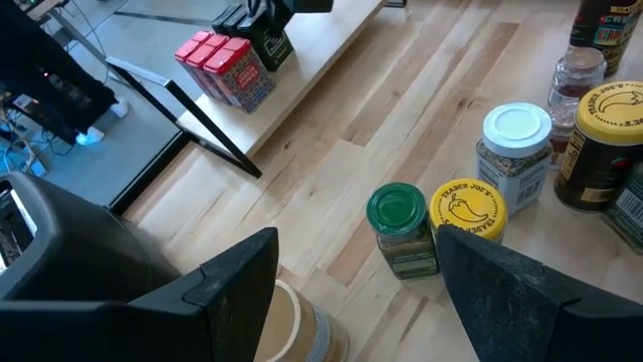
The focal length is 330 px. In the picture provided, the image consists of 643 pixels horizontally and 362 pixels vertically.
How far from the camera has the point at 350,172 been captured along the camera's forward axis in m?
0.413

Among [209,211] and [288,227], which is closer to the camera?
[288,227]

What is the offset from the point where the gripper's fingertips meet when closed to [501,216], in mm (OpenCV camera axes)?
(105, 2, 99)

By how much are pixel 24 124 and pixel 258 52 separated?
333.3cm

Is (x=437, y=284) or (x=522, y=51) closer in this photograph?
(x=437, y=284)

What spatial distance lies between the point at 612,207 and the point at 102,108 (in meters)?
3.384

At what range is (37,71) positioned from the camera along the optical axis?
2.392 metres

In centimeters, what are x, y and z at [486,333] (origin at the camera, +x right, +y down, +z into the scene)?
(3.9, 3.6, 7.8)

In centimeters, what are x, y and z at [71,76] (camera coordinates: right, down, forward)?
(-199.8, -84.6, 254.8)

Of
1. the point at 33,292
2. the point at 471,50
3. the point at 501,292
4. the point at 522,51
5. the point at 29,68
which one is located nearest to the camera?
the point at 501,292

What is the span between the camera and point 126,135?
2444mm

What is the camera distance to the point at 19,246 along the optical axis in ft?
1.128

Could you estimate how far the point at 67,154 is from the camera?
263.3cm

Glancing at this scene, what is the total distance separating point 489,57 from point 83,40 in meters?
3.421

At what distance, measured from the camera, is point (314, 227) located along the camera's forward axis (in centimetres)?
38.7

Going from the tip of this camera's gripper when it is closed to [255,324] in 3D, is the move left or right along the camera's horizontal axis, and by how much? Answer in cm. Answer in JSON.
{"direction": "left", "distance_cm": 2.8}

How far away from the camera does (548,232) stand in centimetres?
29.2

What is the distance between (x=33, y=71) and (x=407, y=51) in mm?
2993

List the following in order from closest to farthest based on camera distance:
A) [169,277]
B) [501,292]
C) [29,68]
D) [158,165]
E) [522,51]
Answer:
[501,292] → [169,277] → [522,51] → [158,165] → [29,68]

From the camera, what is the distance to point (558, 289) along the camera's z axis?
0.062 meters

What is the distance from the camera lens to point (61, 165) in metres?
2.570

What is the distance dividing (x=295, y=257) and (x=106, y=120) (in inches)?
118.20

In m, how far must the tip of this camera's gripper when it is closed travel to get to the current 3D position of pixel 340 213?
0.276

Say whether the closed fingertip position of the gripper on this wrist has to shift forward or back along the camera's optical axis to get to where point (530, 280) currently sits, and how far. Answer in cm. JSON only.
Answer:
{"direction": "back", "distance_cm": 4.4}

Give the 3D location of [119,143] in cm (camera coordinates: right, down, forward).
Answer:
(-153.4, -30.3, 241.6)

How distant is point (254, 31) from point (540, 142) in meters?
0.393

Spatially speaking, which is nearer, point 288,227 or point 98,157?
point 288,227
